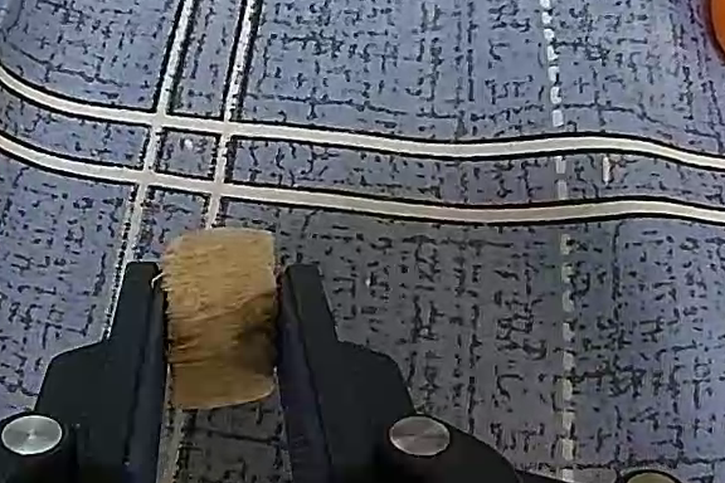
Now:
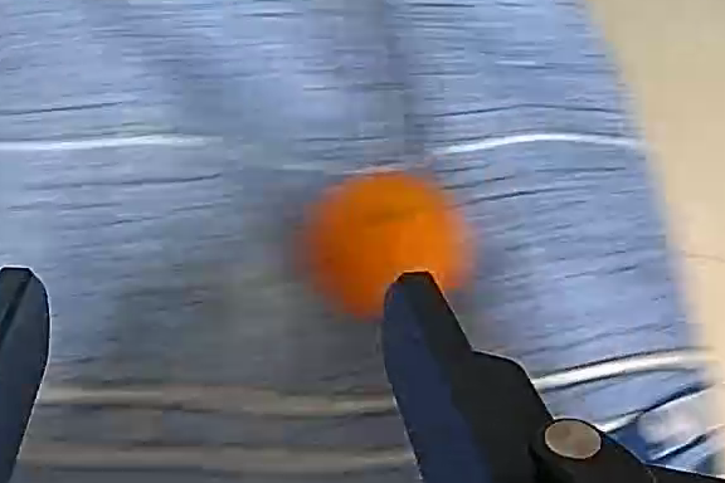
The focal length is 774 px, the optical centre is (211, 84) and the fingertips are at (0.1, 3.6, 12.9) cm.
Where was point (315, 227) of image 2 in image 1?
out of view
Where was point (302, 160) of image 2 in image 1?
out of view
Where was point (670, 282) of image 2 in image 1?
out of view
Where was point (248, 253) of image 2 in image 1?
[648, 15]
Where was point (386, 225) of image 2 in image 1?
out of view
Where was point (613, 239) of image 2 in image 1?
out of view
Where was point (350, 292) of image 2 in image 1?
out of view
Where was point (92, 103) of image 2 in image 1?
out of view
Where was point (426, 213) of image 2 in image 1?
out of view
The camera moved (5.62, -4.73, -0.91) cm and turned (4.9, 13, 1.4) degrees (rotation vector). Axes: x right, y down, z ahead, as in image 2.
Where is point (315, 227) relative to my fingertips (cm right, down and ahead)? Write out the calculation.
In image 1: out of view, so can't triangulate
Estimated depth ~ 19.3 cm
Right of the camera = (x - centre x) * depth / focal length = (315 - 211) * 19.3 / 774 = 2.6 cm
Down from the camera = (y - centre y) * depth / focal length = (227 - 84) * 19.3 / 774 = 3.6 cm
Offset = (right, down, depth) - fingertips = (2.6, 3.6, 19.3) - (0.1, 3.6, 12.9) = (2.5, 0.0, 6.4) cm
Between the fingers? no
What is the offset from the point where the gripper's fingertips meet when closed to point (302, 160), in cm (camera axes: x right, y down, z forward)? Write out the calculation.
In image 1: out of view, so can't triangulate
Estimated depth ~ 21.7 cm
Right of the camera = (x - centre x) * depth / focal length = (302 - 211) * 21.7 / 774 = 2.6 cm
Down from the camera = (y - centre y) * depth / focal length = (160 - 84) * 21.7 / 774 = 2.1 cm
Offset = (right, down, depth) - fingertips = (2.6, 2.1, 21.7) - (0.1, 3.6, 12.9) = (2.5, -1.5, 8.8) cm
Between the fingers? no
